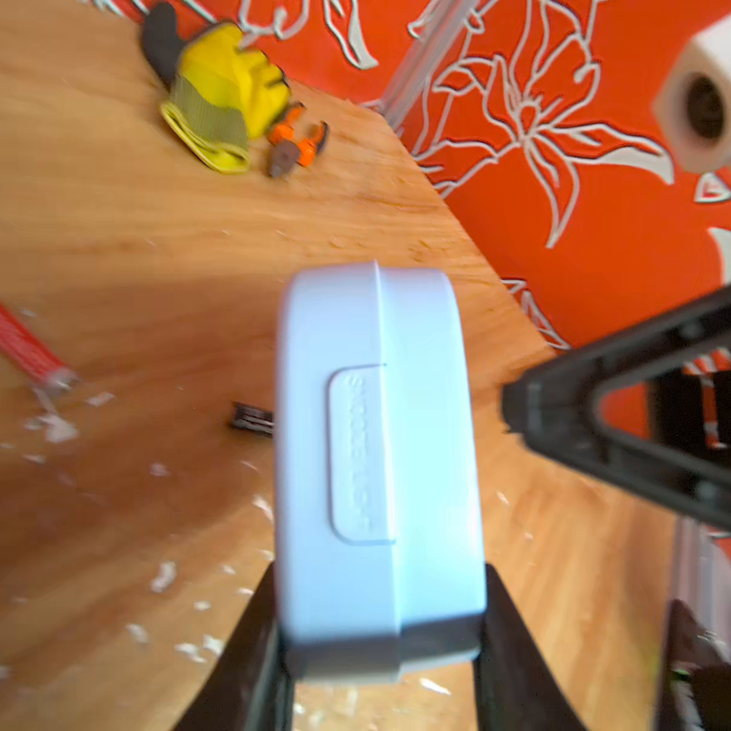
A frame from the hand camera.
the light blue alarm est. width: 38 millimeters
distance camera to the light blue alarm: 75 millimeters
